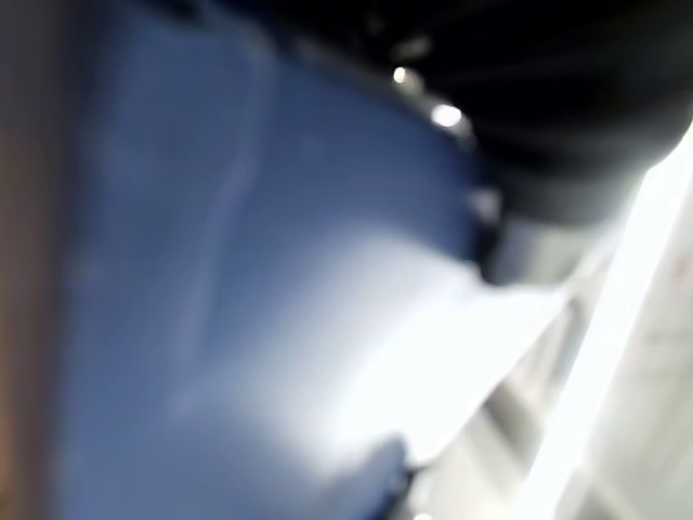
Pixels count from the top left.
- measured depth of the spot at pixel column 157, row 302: 0.07 meters
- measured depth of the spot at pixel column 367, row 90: 0.07 meters
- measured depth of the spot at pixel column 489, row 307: 0.10 meters
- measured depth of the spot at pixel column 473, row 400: 0.12 meters
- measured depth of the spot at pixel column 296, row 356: 0.09 meters
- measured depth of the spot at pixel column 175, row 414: 0.08 meters
